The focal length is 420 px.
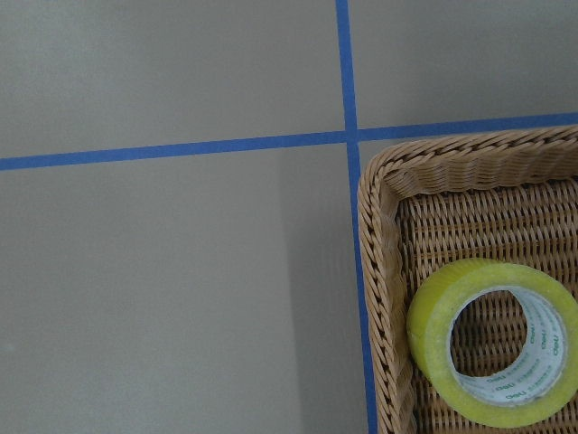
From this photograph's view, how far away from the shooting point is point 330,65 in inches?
13.83

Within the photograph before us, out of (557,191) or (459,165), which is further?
(557,191)

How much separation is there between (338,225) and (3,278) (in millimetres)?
291

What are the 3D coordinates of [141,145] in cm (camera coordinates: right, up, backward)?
(-12.5, 6.2, -35.6)

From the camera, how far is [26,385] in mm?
359

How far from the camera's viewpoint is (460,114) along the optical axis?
348 mm

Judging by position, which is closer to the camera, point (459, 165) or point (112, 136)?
point (459, 165)

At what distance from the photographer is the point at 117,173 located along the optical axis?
356 millimetres

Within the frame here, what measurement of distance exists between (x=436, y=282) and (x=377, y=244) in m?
0.06

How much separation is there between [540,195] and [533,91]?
8.7 centimetres

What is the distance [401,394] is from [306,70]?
264 millimetres

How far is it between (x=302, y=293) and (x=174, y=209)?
129 millimetres

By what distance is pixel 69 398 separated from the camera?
0.36m

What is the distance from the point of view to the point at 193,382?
355mm

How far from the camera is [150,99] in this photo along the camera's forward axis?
35.5 centimetres

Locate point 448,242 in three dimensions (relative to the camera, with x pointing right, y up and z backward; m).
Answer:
(0.129, -0.019, -0.340)

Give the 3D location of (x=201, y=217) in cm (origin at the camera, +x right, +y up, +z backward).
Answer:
(-7.4, 0.1, -35.4)

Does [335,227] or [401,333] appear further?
[335,227]

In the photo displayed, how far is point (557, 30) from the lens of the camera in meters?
0.35

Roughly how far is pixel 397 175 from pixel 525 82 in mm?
152

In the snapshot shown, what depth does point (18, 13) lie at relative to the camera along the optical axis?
35.8cm
